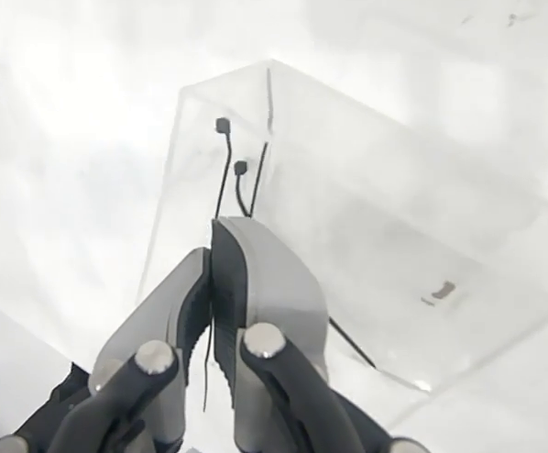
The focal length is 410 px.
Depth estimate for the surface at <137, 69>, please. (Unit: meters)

0.153 meters

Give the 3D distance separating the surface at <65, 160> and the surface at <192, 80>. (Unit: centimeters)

9.9 centimeters

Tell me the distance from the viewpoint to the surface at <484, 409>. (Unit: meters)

0.153 meters

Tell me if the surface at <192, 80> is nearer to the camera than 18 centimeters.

yes

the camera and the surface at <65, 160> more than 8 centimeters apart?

yes

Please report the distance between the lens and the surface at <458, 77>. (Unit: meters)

0.111 meters

